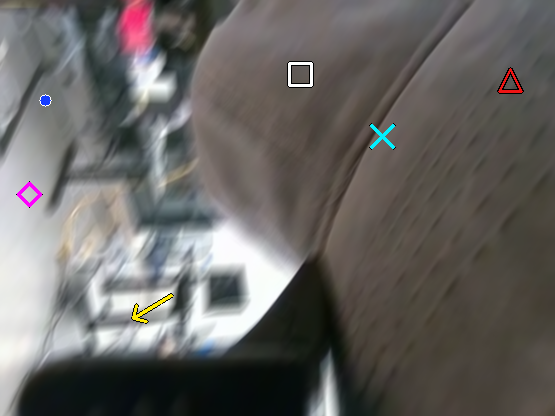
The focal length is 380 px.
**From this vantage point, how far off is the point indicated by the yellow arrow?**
It's 338 cm away.

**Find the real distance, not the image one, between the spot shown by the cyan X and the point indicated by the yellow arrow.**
approx 368 cm

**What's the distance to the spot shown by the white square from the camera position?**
I'd estimate 11 cm.

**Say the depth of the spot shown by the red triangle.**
The camera is 6 cm from the spot shown by the red triangle.

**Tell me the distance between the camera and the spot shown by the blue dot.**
Depth: 310 cm.

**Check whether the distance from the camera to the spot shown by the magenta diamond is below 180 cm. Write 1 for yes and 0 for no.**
0

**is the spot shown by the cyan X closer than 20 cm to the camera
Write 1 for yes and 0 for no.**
1

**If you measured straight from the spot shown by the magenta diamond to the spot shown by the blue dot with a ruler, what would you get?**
That's roughly 84 cm.

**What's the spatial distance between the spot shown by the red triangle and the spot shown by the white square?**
About 6 cm, straight-line.

